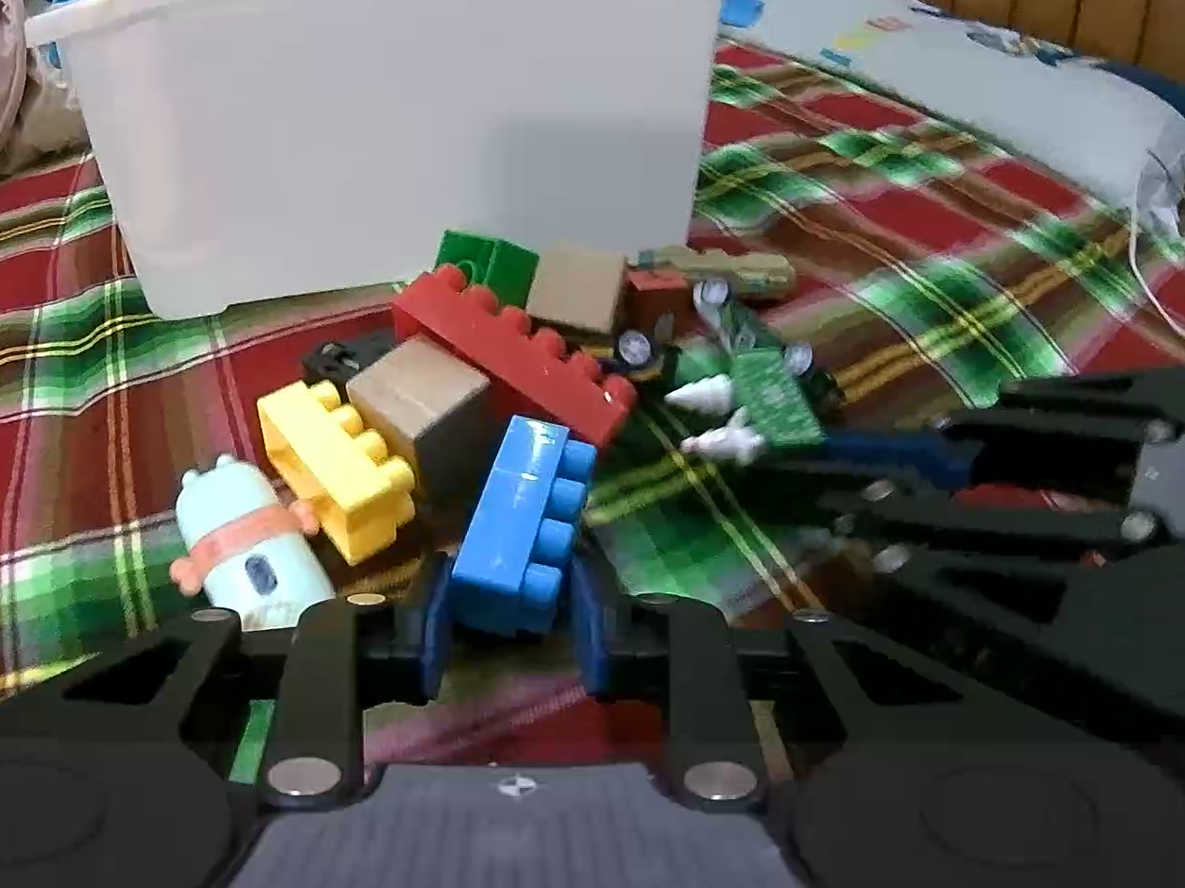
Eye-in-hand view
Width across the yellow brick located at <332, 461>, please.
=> Somewhere near 3cm.
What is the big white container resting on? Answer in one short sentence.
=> The big white container is on a plaid cloth.
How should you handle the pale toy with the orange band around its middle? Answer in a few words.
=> Grip it gently around its body.
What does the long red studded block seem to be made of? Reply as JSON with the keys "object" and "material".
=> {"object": "long red studded block", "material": "plastic"}
